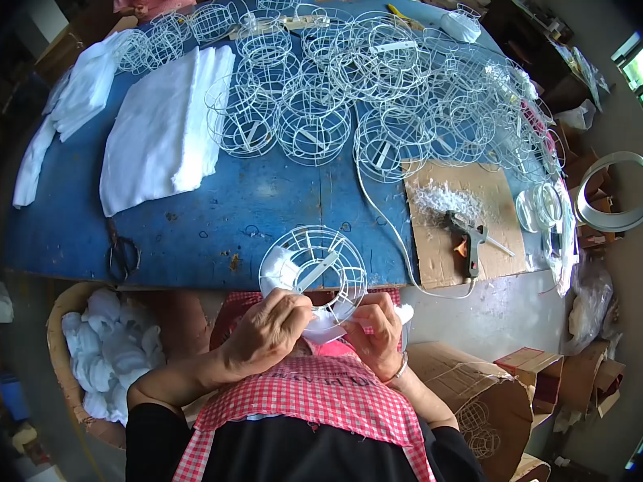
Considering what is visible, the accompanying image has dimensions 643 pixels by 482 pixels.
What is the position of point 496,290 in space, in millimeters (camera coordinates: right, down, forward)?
(970, 268, 1106)

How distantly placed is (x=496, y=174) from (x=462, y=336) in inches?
36.41

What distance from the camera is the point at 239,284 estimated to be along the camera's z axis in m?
0.43

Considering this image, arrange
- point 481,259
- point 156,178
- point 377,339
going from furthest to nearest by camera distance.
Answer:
point 481,259 > point 156,178 > point 377,339

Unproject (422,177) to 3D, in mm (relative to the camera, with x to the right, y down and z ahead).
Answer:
(210, -133, 471)

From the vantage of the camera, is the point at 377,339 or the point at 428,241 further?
the point at 428,241

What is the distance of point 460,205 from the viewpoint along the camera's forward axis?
46.1 centimetres

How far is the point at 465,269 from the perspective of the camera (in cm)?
43.1

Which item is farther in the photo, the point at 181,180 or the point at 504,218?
the point at 504,218

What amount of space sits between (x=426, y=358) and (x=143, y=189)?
96.0 centimetres

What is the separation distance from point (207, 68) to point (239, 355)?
594 mm

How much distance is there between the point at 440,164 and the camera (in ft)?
1.57

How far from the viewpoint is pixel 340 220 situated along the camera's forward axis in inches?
17.75

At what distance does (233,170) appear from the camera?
45.7 centimetres

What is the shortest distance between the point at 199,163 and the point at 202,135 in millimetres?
61

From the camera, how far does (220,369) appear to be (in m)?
0.24

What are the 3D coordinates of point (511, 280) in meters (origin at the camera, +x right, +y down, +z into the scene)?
(1.109, 0.223, 1.114)

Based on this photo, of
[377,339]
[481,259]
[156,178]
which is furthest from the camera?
[481,259]

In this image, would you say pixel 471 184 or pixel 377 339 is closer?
pixel 377 339

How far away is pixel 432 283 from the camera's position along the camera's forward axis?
1.396ft

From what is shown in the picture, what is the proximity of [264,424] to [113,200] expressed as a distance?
0.50 meters

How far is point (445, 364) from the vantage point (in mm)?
669

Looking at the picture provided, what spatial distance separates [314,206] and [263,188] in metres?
0.10
